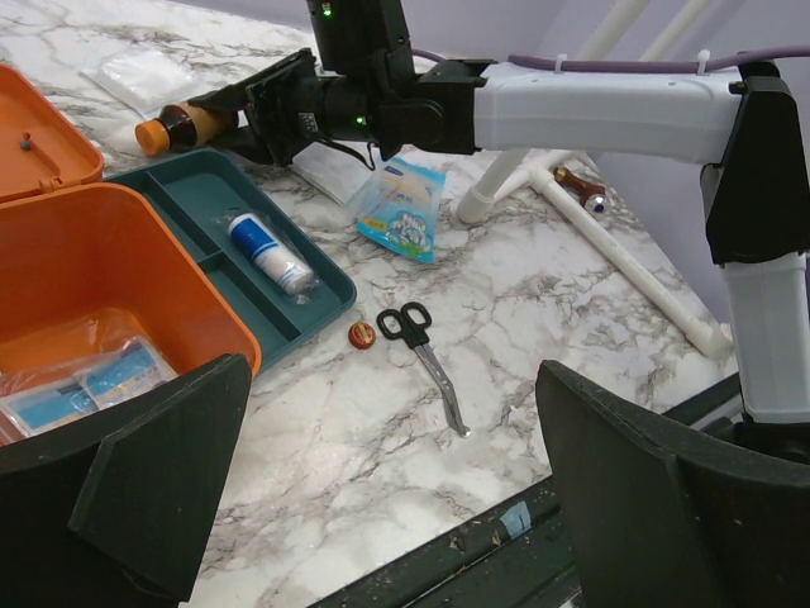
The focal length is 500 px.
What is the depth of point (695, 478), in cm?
6.6
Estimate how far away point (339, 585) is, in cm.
34.7
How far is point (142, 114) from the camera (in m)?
0.507
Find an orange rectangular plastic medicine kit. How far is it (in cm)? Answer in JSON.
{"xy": [91, 260], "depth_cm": 34.3}
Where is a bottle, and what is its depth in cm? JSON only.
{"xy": [184, 127], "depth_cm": 47.2}
